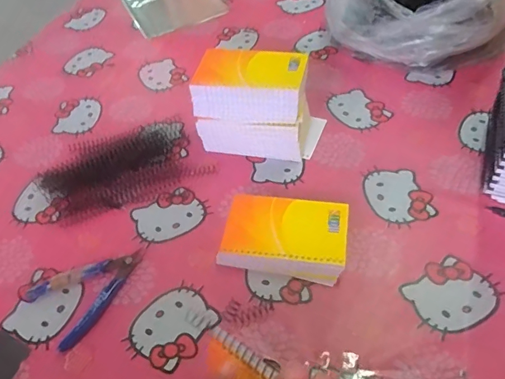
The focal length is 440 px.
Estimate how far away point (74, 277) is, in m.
0.46
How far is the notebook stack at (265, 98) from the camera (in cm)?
56.4
